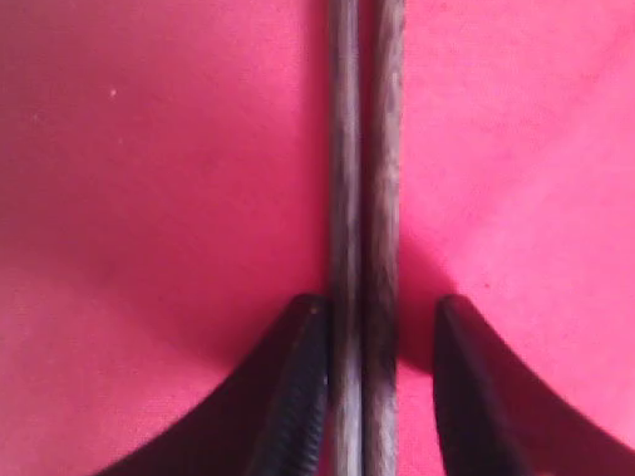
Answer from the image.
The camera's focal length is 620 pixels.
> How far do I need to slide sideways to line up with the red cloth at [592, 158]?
41 mm right
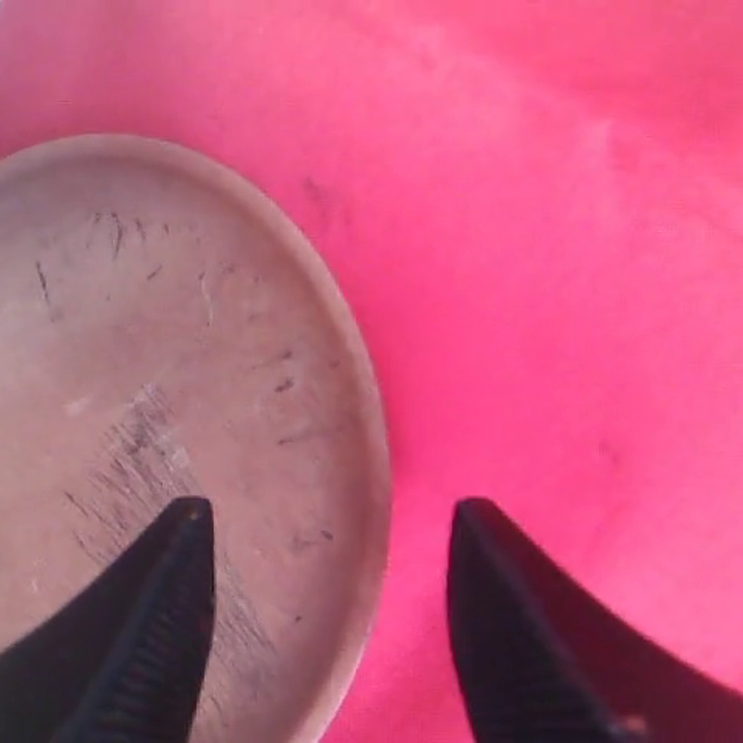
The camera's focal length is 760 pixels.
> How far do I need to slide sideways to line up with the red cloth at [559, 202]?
42 mm right
